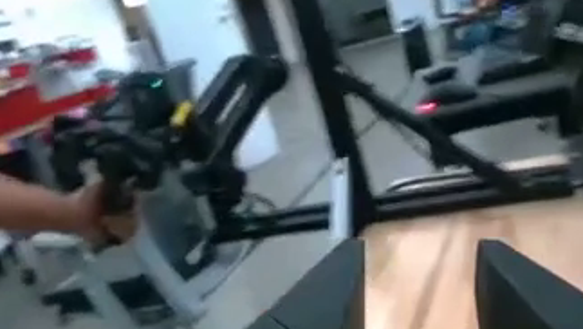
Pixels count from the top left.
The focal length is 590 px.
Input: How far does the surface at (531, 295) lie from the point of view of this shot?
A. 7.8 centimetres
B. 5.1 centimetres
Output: A. 7.8 centimetres
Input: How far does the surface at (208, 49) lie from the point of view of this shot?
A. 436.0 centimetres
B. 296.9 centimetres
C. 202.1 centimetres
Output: A. 436.0 centimetres
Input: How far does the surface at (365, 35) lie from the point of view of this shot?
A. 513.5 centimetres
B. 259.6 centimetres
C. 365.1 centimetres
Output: A. 513.5 centimetres
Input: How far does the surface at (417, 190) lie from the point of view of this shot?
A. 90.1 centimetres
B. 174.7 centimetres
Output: A. 90.1 centimetres
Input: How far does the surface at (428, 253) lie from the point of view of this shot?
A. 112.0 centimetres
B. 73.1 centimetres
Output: B. 73.1 centimetres
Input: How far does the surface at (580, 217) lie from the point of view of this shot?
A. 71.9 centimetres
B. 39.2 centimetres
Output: A. 71.9 centimetres
